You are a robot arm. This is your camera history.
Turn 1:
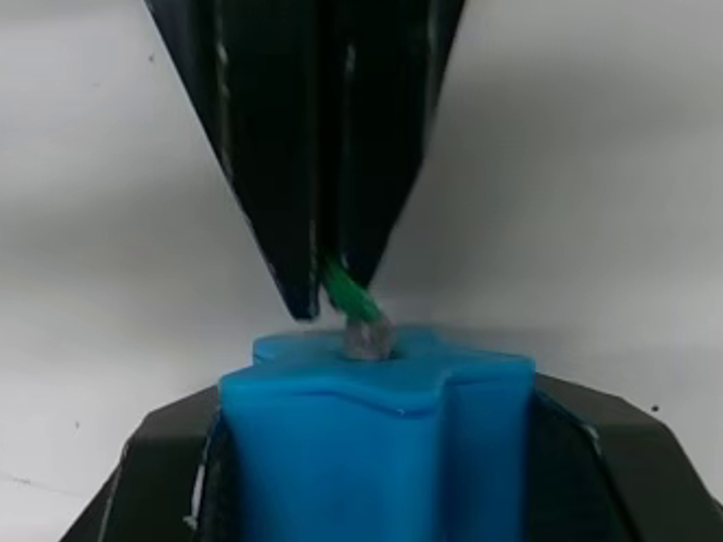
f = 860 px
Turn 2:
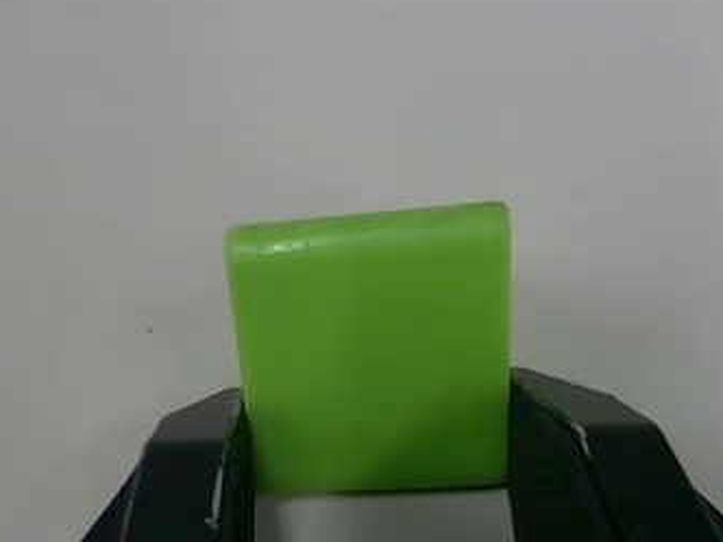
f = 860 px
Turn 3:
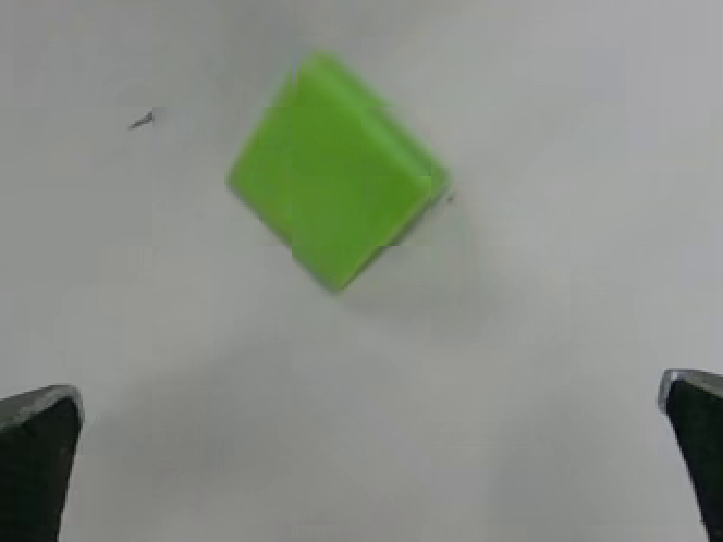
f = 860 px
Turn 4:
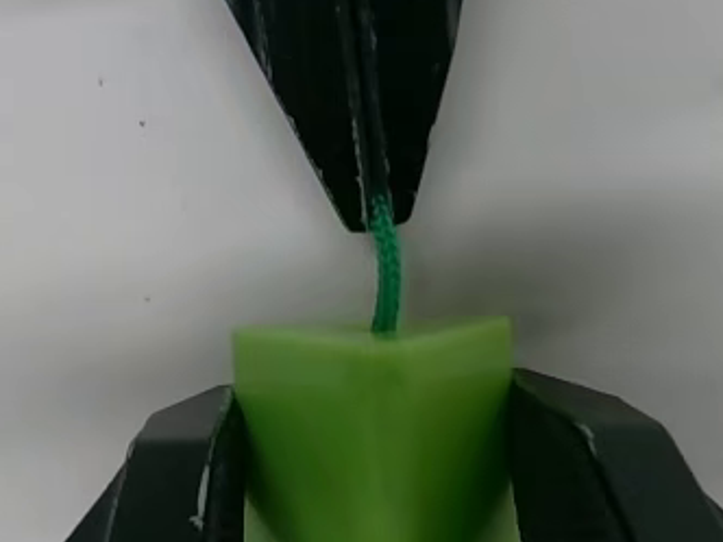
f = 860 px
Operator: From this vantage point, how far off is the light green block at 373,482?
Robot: ~8.0 cm
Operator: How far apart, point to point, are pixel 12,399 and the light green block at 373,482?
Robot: ~5.1 cm
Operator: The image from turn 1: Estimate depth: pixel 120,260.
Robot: ~10.3 cm
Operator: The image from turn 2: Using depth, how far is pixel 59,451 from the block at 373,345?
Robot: ~4.2 cm
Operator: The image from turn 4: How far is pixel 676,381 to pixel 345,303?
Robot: ~4.1 cm
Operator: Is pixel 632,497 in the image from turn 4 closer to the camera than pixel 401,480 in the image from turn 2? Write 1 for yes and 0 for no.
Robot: 1
